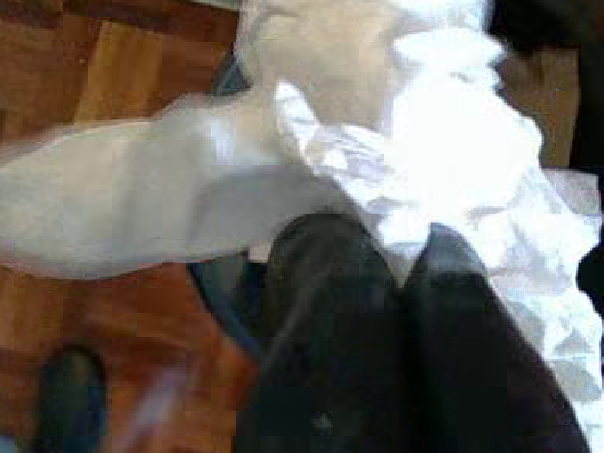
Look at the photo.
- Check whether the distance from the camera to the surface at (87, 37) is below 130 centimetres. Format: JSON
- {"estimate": true}
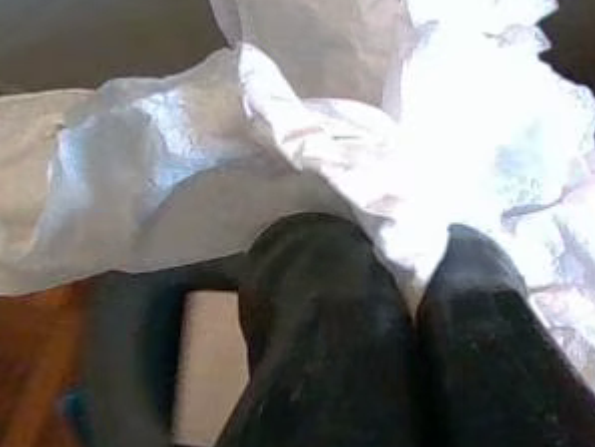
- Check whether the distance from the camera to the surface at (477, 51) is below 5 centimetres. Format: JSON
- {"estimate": false}
